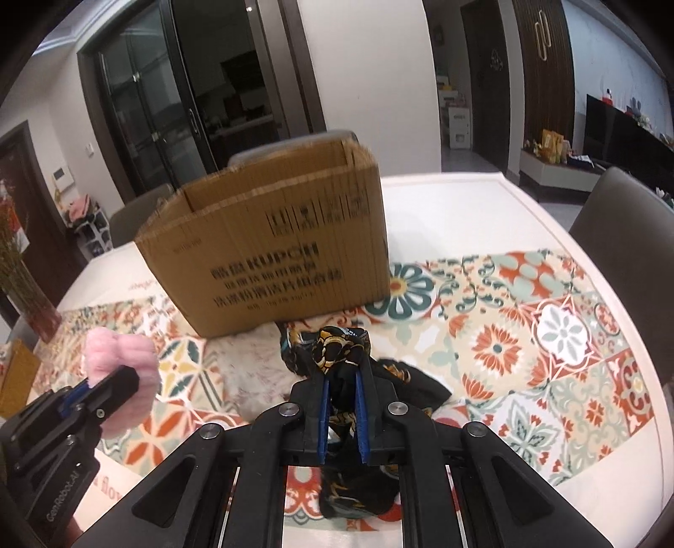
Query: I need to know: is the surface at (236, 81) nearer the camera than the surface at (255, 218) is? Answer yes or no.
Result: No
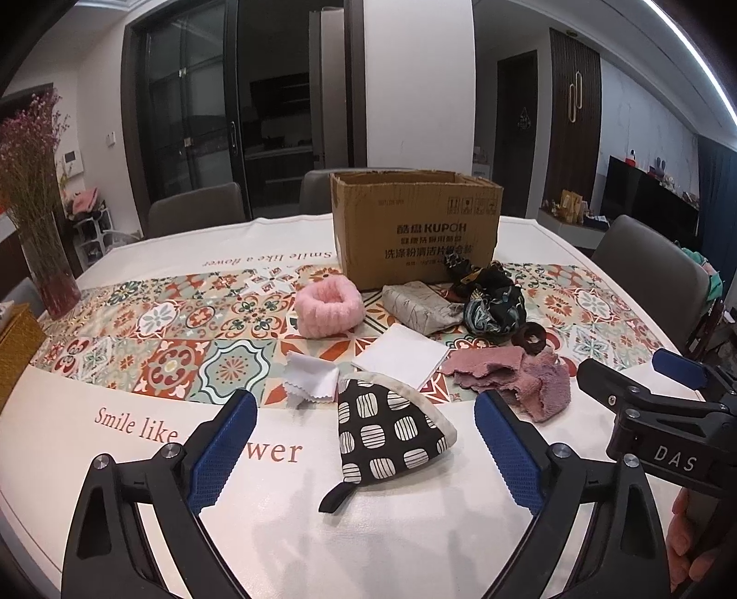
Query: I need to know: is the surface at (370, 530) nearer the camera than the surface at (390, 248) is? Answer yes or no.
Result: Yes
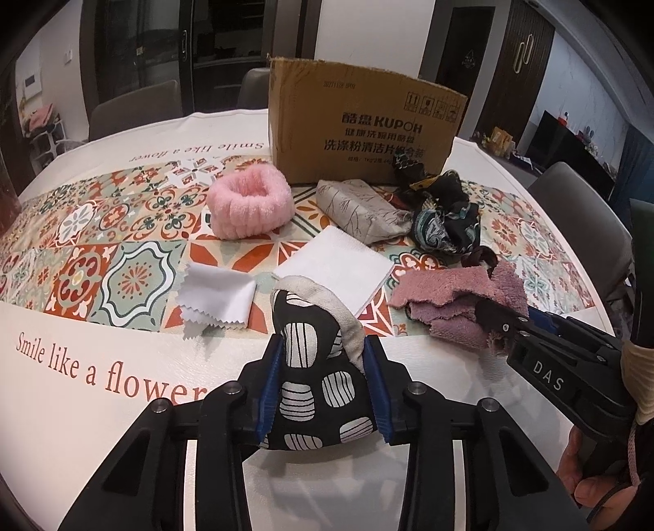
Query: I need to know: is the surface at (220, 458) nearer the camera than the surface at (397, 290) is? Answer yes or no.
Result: Yes
